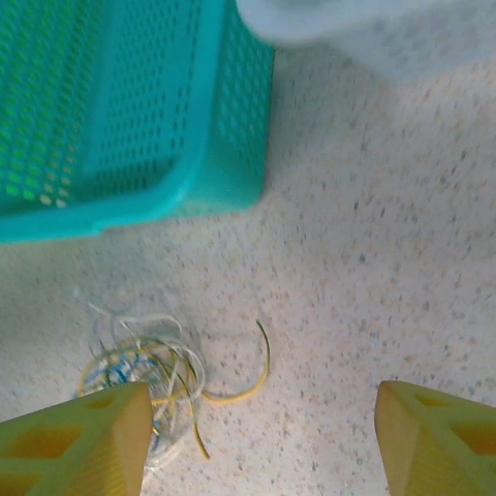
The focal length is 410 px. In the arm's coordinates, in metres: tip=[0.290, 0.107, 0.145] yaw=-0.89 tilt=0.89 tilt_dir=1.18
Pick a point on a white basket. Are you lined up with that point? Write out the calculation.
White basket: at (407, 38)
Where the gripper would land if lowered vertically: (398, 384)
Error right in the image ~ 0.036 m
Error up in the image ~ 0.142 m
Image right, in the arm's axes = (cos(yaw), sin(yaw)) = (cos(-0.89), sin(-0.89)) = (0.629, -0.777)
Image up, in the arm's axes = (-sin(yaw), cos(yaw)) = (0.777, 0.629)
Move = error right * image right + error up * image up = 0.036 * (0.629, -0.777) + 0.142 * (0.777, 0.629) = (0.133, 0.061) m
New position = tip + move = (0.290, 0.107) + (0.133, 0.061) = (0.423, 0.168) m
Length of the move = sqrt(0.133**2 + 0.061**2) = 0.146 m
Lined up (within 0.02 m)? 0.146 >= 0.02, so no
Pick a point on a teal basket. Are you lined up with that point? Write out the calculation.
Teal basket: at (102, 114)
Where the gripper would land if lowered vertically: (398, 384)
Error right in the image ~ -0.242 m
Error up in the image ~ 0.243 m
Image right, in the arm's axes = (cos(yaw), sin(yaw)) = (cos(-0.89), sin(-0.89)) = (0.629, -0.777)
Image up, in the arm's axes = (-sin(yaw), cos(yaw)) = (0.777, 0.629)
Move = error right * image right + error up * image up = -0.242 * (0.629, -0.777) + 0.243 * (0.777, 0.629) = (0.037, 0.341) m
New position = tip + move = (0.290, 0.107) + (0.037, 0.341) = (0.327, 0.448) m
Length of the move = sqrt(0.037**2 + 0.341**2) = 0.343 m
Lined up (within 0.02 m)? 0.343 >= 0.02, so no
